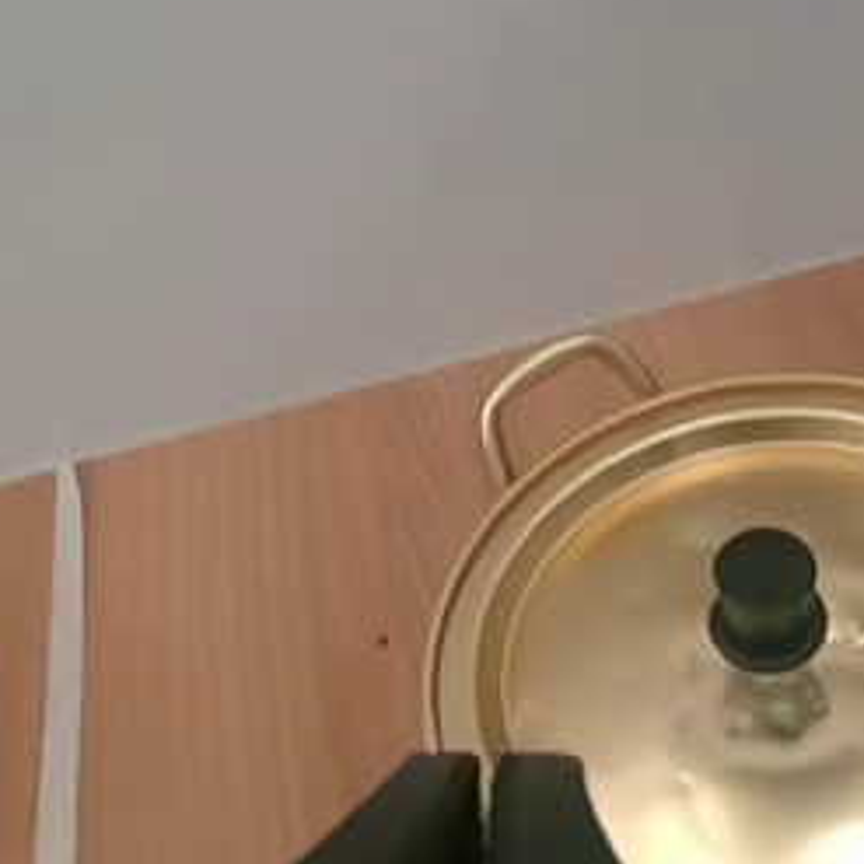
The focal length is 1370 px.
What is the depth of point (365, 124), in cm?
43.0
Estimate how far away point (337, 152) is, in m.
0.435
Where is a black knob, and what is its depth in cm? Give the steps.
Pixel: (771, 617)
Endpoints: (767, 529), (767, 673)
Apparent span = 673 - 529 = 144 px
Actual span: about 3.4 cm
Distance from the camera = focal length * actual span / apparent span = 1370 * 3.4 / 144 = 32.3 cm
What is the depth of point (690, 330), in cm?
50.7
